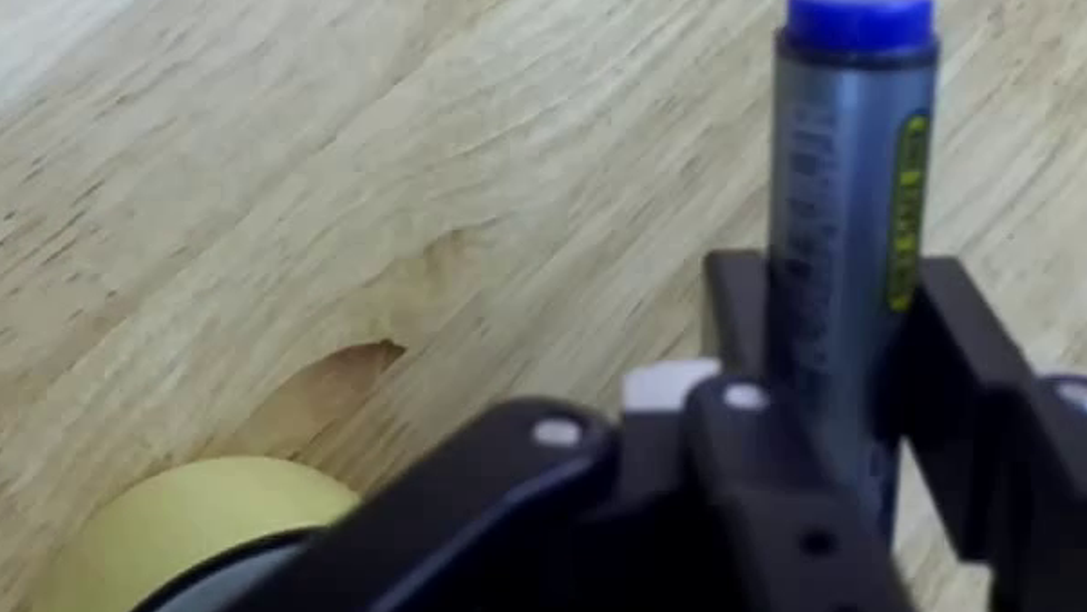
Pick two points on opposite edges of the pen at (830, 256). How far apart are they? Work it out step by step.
Actual size ≈ 1.8 cm
Edges: (767, 251), (918, 265)
Apparent size = √((918 - 767)² + (265 - 251)²) = 152 px
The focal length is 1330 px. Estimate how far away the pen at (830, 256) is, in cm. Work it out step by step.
Distance from the camera = focal length × actual size / apparent size = 1330 × 1.8 / 152 = 15.8 cm
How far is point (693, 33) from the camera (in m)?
0.36
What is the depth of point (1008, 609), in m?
0.13
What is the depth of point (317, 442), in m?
0.32
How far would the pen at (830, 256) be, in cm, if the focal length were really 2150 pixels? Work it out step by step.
Distance from the camera = focal length × actual size / apparent size = 2150 × 1.8 / 152 = 25.5 cm
